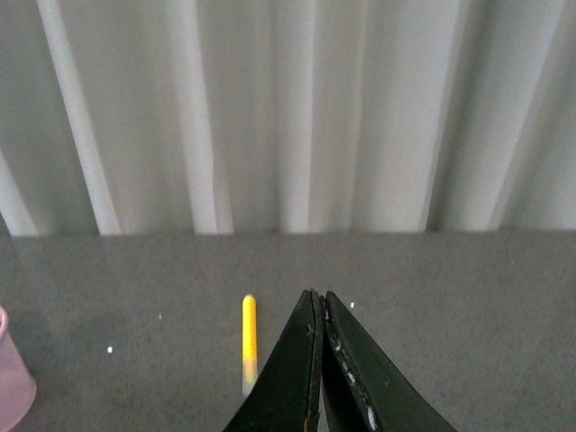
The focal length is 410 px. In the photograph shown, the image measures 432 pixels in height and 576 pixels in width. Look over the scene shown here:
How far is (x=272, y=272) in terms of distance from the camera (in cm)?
56.6

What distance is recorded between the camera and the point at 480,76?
1.887 ft

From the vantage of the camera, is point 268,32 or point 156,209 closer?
point 268,32

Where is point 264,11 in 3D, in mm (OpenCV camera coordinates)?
(-31, -267, 522)

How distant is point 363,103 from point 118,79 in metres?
0.345

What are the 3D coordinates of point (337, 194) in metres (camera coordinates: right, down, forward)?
(0.081, -0.035, 0.666)

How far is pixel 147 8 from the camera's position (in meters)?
0.516

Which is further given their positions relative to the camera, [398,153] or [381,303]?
[398,153]

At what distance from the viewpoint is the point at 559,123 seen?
59.7 centimetres

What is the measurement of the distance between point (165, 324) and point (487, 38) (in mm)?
560

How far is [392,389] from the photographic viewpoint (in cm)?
6.7

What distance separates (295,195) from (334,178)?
0.070 m

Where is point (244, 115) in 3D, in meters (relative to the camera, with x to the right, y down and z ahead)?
(-0.064, -0.147, 0.588)

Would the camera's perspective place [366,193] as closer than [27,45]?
No

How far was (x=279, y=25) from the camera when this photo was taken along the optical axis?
0.522m

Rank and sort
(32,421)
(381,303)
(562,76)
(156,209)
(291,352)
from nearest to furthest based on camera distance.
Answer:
1. (291,352)
2. (32,421)
3. (381,303)
4. (562,76)
5. (156,209)

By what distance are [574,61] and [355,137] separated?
0.303 meters

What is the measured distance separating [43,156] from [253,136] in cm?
32.1

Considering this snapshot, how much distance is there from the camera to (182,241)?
0.630 metres

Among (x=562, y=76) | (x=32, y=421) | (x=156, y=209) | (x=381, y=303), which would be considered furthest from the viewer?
(x=156, y=209)

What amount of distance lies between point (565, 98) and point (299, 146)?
381mm

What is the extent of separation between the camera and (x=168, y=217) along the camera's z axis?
69.4 cm

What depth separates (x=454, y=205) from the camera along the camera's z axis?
2.233 ft
